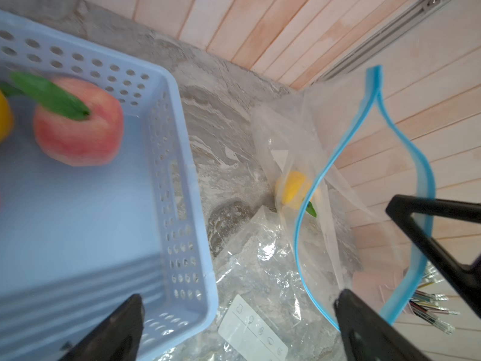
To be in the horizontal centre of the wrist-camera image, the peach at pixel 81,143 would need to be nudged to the right.
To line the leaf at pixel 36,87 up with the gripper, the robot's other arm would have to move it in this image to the right.
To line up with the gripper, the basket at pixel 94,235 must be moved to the right in this image.
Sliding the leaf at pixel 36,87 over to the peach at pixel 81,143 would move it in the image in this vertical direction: down.
